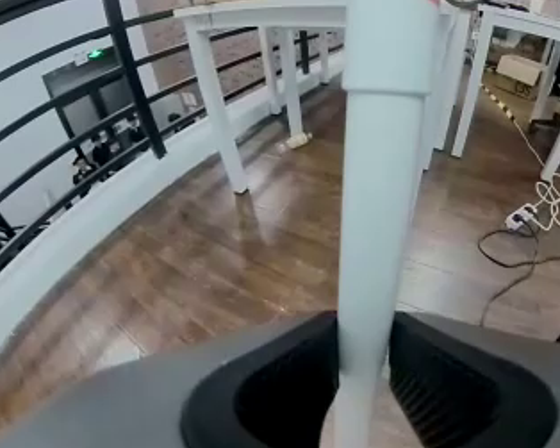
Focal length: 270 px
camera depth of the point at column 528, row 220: 84 cm
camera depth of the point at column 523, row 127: 131 cm
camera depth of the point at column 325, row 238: 103 cm
